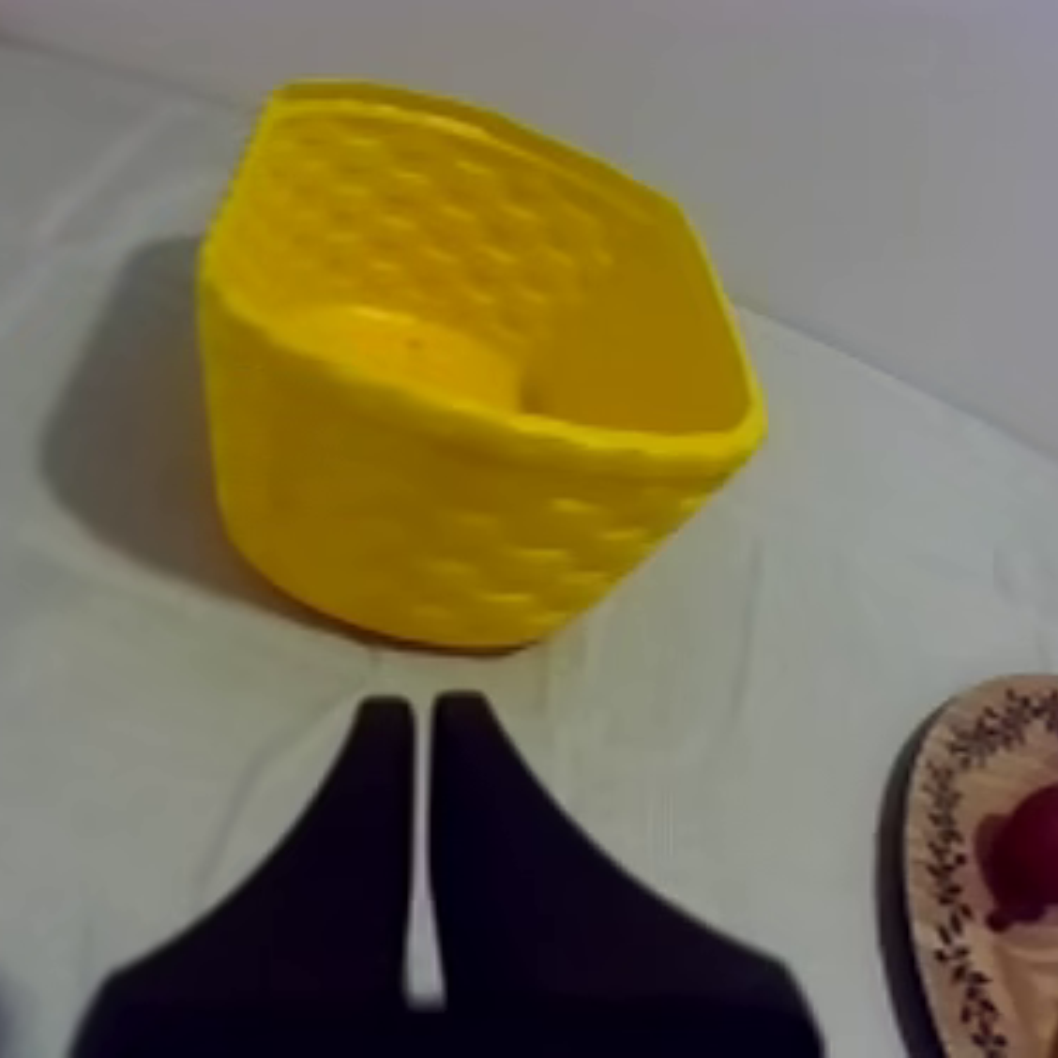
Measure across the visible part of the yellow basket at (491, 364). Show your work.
Real size ≈ 17.4 cm
Edge pixels: (201, 269), (704, 496)
Size in pixels = √((704 - 201)² + (496 - 269)²) = 552 px
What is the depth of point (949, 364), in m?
0.676
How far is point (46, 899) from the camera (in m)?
0.281
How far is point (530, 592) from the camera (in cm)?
37.0
